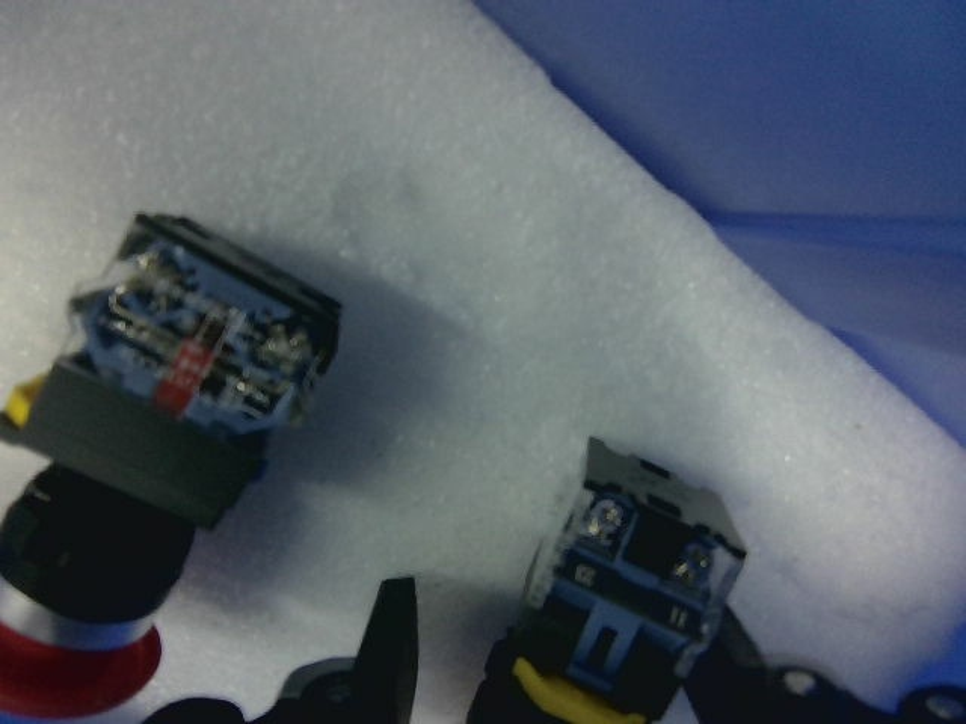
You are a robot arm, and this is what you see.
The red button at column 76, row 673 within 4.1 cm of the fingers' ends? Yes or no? No
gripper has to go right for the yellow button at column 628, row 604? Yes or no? Yes
